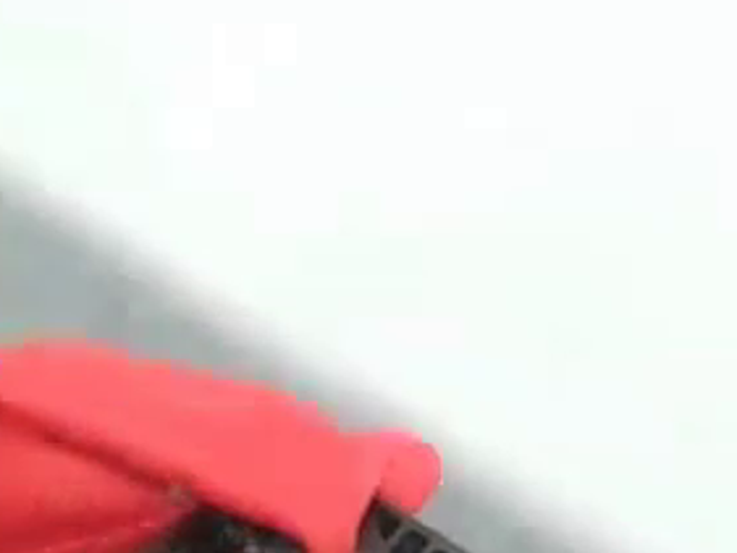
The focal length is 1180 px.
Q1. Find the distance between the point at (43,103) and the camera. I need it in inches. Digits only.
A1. 19.7

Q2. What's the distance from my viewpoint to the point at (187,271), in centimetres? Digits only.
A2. 52.5

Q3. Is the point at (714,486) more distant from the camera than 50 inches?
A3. no

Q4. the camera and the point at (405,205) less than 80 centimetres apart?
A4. yes

